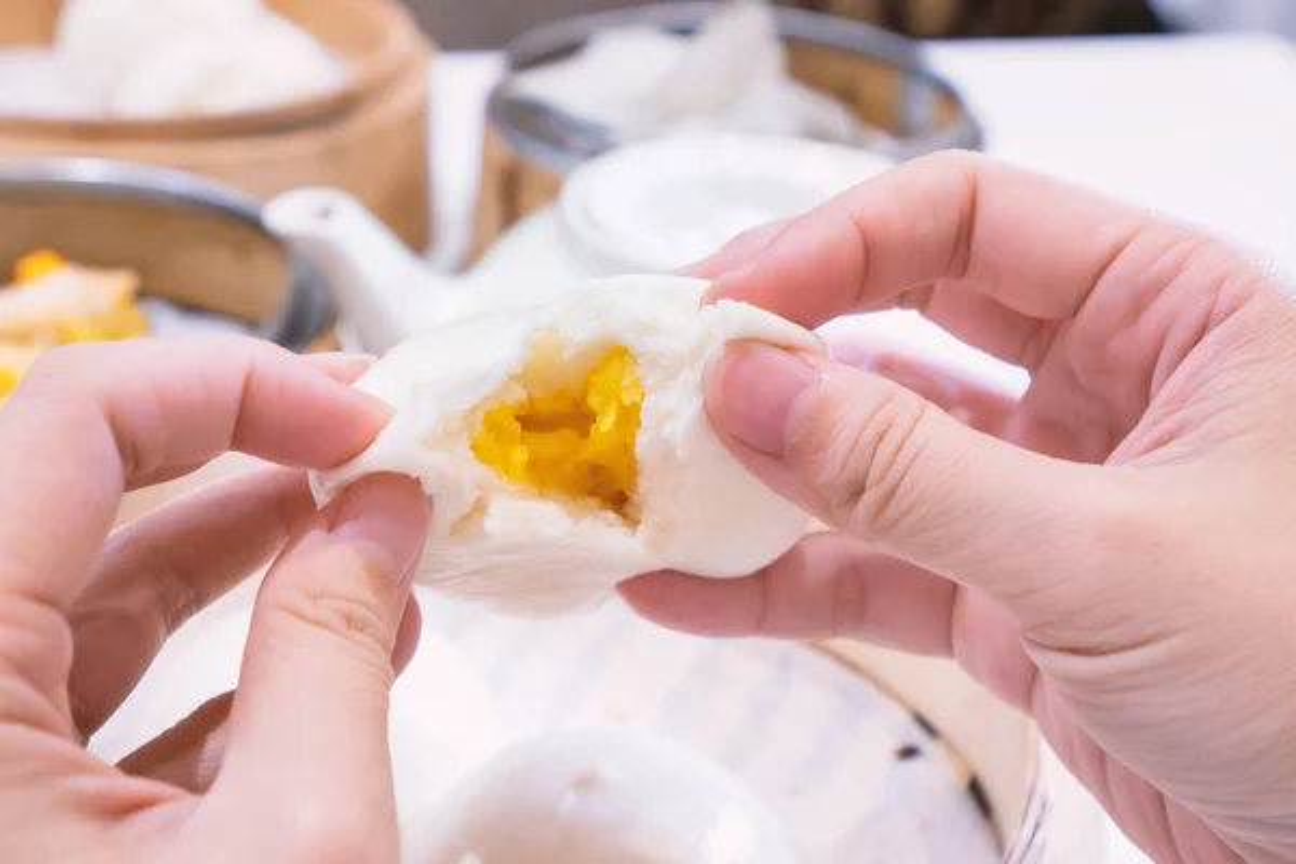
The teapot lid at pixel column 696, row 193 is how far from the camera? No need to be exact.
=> roughly 41 cm
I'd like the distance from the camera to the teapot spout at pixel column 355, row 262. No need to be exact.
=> roughly 40 cm
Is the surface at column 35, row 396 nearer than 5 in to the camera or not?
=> no
